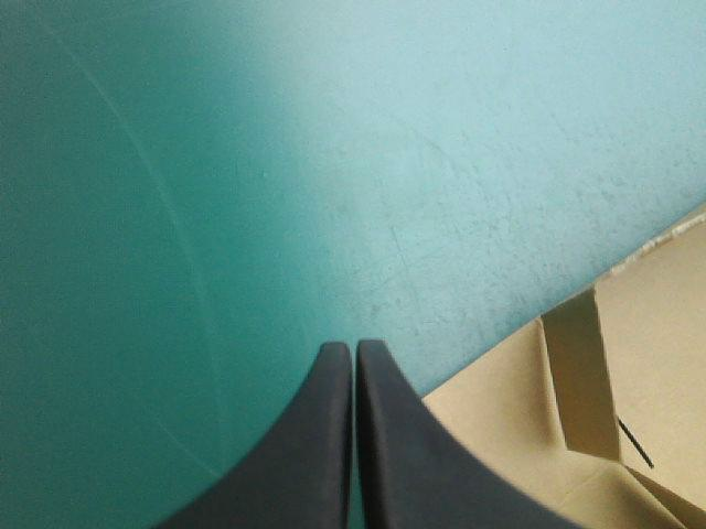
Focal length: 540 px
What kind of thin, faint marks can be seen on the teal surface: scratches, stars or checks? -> Scratches
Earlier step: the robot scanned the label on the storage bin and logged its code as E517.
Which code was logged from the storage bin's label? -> The code was E517.
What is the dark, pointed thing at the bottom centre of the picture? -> It is the pair of dark jaws of the gripper.
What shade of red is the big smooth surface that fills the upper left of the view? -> Teal
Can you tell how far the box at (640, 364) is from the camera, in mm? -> 373 mm.
